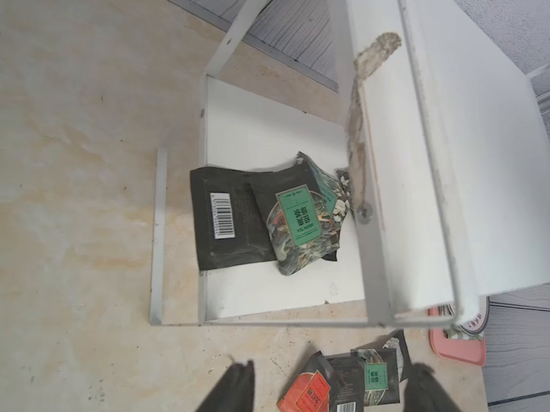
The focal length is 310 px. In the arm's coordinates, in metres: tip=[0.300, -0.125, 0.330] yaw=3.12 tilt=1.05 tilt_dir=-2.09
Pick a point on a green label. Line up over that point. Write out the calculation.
Green label: pixel (296, 201)
Going straight down, the gripper lands at: (319, 372)
Gap right in the image ≈ 0.088 m, after correcting for the viewing angle (in raw pixels, the point is left of the landing spot)
Gap up in the image ≈ 0.118 m
Image right, in the arm's axes = (cos(yaw), sin(yaw)) = (cos(3.12), sin(3.12)) = (-1.000, 0.022)
Image up, in the arm's axes = (-sin(yaw), cos(yaw)) = (-0.022, -1.000)
Move = gap right × image right + gap up × image up = 0.088 × (-1.000, 0.022) + 0.118 × (-0.022, -1.000) = (-0.091, -0.116) m
Target = tip + move = (0.300, -0.125) + (-0.091, -0.116) = (0.209, -0.241) m
Distance to move = √((-0.091)² + (-0.116)²) = 0.147 m
Lined up already (within 0.02 m)? 0.147 ≥ 0.02, so no
